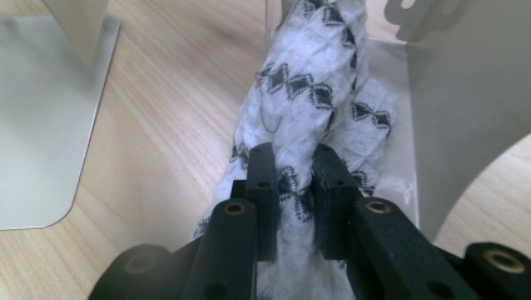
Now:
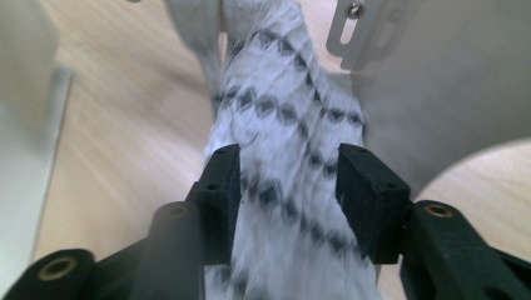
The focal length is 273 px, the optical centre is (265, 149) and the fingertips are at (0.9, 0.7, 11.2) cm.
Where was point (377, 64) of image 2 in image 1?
[438, 35]
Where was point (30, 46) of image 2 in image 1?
out of view
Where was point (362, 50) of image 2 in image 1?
[424, 18]
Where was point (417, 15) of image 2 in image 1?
out of view
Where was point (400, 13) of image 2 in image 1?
out of view
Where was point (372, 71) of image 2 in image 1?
[430, 44]
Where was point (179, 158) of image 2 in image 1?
[221, 110]
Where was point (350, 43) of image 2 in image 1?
[412, 7]
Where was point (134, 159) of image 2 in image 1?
[177, 108]
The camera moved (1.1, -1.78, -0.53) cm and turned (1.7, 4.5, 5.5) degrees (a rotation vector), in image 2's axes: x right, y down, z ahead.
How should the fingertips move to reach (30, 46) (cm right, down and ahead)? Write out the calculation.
In image 1: out of view, so can't triangulate
Depth by eye ≈ 13.3 cm
Right of the camera = (x - centre x) · depth / focal length = (30 - 265) · 13.3 / 273 = -11.4 cm
Down from the camera = (y - centre y) · depth / focal length = (46 - 149) · 13.3 / 273 = -5.0 cm
From the fingertips = (right, down, depth) - fingertips = (-11.4, -5.0, 13.3) - (0.9, 0.7, 11.2) = (-12.3, -5.7, 2.1) cm
Between the fingers? no
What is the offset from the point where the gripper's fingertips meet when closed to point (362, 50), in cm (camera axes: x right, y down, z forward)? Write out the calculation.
In image 1: (424, 18)
Lens distortion: small
Without the rotation = (424, 18) rotated by (-1.7, -4.5, -5.5) degrees = (383, 20)
Shift in y = 20 - 50 = -30 px
Pixels from centre = 20 - 149 = -129 px
Depth = (focal length · move down - pixels from centre · move ahead) / shift = (273 · (-1.78) - (-129) · (-0.53)) / (-30) = (-485.94 - 68.37) / (-30) = -554.31 / (-30) = 18.5 cm
Right of the camera ≈ 6.7 cm
Down from the camera ≈ -6.8 cm
From the fingertips = (right, down, depth) - fingertips = (6.7, -6.8, 18.5) - (0.9, 0.7, 11.2) = (5.8, -7.5, 7.3) cm
Between the fingers? no
